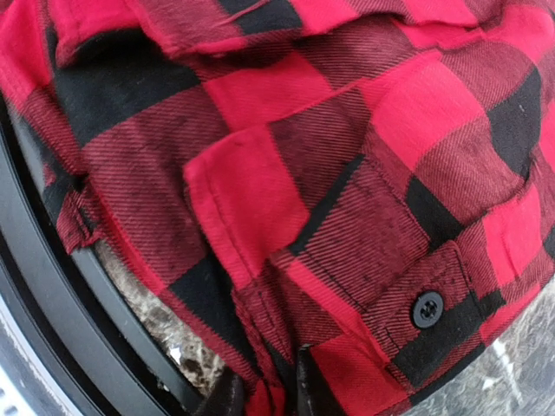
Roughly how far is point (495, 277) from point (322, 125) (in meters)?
0.08

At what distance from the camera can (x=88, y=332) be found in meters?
0.09

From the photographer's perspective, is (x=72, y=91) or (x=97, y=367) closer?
(x=72, y=91)

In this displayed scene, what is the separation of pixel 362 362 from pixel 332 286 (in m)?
0.03

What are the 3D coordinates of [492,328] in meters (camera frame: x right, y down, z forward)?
(0.084, 0.045, 0.084)

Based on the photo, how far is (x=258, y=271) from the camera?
0.08 m

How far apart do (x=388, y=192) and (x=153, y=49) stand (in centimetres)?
8.1

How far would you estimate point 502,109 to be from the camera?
83 mm

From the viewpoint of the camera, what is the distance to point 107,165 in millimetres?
64

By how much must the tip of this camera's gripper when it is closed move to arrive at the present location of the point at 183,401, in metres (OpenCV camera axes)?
(-0.033, 0.022, 0.000)

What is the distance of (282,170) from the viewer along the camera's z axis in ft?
0.28

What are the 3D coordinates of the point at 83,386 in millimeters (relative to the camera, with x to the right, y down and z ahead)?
(-77, 74, 91)

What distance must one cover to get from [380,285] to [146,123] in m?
0.08

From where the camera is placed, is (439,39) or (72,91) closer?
(72,91)

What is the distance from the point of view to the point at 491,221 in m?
0.08

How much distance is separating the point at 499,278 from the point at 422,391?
0.162 feet

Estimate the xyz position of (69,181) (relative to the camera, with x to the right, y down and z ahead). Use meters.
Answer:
(-0.065, -0.009, 0.081)

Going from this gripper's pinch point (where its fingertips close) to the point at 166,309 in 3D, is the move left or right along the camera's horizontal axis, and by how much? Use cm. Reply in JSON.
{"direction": "left", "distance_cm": 3.6}

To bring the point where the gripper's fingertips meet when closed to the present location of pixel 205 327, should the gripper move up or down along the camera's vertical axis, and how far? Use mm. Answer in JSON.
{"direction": "up", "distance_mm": 22}

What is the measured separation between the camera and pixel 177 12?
2.58 inches

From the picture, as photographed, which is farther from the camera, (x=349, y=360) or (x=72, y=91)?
(x=349, y=360)

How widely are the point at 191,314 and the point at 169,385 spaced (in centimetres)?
4.9

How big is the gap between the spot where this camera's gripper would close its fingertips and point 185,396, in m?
0.04

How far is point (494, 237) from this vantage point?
82 mm

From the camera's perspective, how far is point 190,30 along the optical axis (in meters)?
0.07
